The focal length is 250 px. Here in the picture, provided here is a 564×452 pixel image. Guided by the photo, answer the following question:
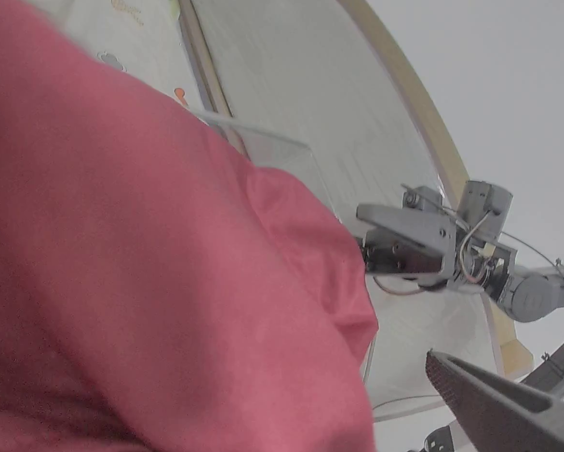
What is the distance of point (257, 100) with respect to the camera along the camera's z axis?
0.46 m

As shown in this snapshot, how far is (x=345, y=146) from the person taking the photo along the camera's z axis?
0.40 metres

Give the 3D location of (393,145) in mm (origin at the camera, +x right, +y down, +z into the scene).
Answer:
(181, -135, 380)

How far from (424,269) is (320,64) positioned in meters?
0.40

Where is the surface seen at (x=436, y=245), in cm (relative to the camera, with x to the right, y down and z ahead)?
(10.4, 1.3, 15.0)

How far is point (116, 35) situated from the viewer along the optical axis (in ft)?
0.93

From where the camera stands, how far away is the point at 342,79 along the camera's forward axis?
400 millimetres

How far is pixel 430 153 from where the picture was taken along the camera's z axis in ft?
1.21

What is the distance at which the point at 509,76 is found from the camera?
402 mm

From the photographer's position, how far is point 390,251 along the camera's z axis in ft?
0.78

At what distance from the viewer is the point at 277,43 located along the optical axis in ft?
1.43

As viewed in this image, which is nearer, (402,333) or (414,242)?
(414,242)

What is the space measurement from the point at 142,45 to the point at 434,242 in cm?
49.8

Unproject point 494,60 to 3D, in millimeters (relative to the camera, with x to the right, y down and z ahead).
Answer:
(501, -409, 410)

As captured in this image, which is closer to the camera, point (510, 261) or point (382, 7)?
point (510, 261)

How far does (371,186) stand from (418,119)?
0.15 m

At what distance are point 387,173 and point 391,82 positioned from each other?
6.51 inches

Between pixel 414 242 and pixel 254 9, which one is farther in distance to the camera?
pixel 254 9

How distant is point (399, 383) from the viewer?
417 mm

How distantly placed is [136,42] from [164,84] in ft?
0.29

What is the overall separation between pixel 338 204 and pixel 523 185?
44.7 centimetres
